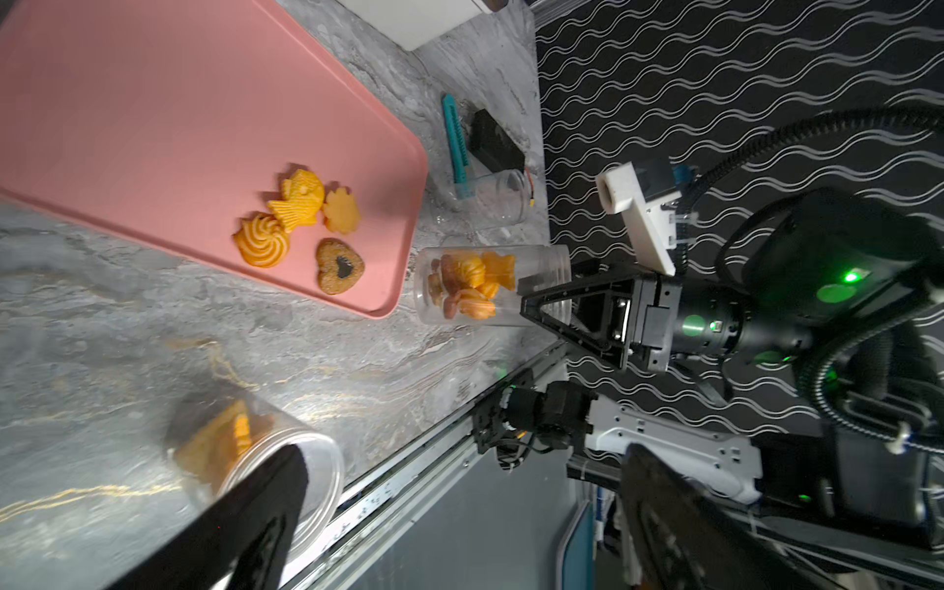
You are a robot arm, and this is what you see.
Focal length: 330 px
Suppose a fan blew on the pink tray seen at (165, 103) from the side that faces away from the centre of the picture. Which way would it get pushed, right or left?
right
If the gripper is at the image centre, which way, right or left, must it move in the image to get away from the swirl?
right
